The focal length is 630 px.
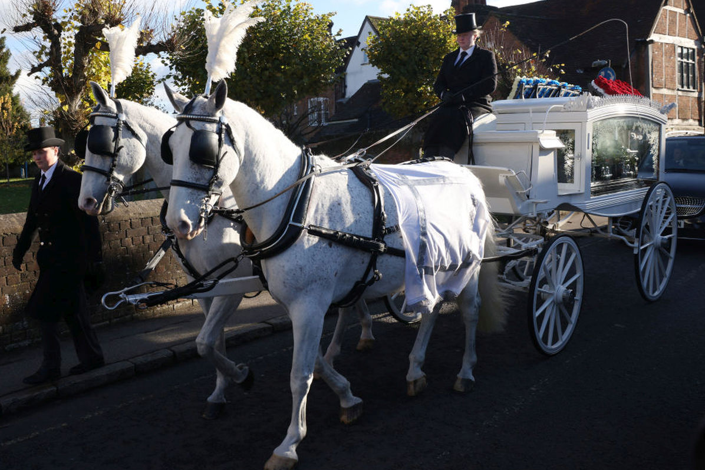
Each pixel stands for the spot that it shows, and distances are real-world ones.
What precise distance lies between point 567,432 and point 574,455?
0.34m

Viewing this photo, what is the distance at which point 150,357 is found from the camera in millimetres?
5880

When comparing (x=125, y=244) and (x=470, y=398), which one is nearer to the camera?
(x=470, y=398)

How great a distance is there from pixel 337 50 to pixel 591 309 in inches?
450

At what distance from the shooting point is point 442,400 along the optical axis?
484 centimetres

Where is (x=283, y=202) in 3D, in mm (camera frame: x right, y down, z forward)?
(-412, -191, 3724)

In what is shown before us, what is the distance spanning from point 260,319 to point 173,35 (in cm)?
675

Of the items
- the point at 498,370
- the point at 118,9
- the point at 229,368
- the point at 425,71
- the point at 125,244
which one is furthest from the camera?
the point at 425,71

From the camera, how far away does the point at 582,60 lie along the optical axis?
1160 inches

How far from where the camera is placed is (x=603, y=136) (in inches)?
267

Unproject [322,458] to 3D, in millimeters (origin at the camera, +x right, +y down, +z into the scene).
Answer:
(-188, 1413, 3958)

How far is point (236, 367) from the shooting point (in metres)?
4.70

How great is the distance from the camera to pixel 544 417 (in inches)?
176

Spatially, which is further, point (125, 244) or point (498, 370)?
point (125, 244)

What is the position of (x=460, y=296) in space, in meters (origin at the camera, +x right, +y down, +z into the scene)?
(0.88, 0.50, 5.15)

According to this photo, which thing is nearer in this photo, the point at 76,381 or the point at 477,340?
the point at 76,381

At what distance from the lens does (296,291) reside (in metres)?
3.70

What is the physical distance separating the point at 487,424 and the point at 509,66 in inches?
144

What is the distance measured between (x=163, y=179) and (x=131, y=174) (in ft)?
0.83

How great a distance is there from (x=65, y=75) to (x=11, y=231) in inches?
210

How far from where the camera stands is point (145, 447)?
165 inches

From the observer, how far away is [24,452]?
421 centimetres

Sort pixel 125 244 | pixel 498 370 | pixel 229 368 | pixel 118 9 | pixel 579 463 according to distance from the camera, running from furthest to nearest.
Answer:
pixel 118 9
pixel 125 244
pixel 498 370
pixel 229 368
pixel 579 463
